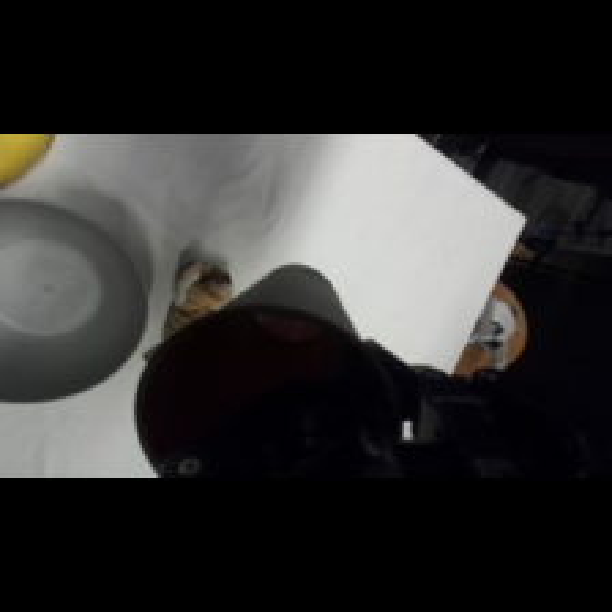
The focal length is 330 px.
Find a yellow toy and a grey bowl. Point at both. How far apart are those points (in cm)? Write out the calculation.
Yellow toy: at (17, 151), depth ≈ 26.3 cm
Grey bowl: at (72, 304), depth ≈ 32.7 cm
Gap in the image plane ≈ 12.1 cm
Depth gap = 32.7 - 26.3 = 6.4 cm
Distance = √(gap in the image plane² + depth gap²) = √(12.1² + 6.4²) = 13.7 cm
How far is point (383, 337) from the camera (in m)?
0.545
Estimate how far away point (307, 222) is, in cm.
41.9
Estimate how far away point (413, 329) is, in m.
0.572
